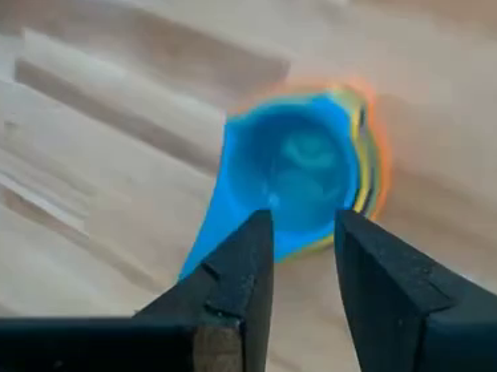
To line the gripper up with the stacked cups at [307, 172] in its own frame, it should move 0.8 cm to the right and 2.7 cm down.
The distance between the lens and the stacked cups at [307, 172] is 21.2 cm.
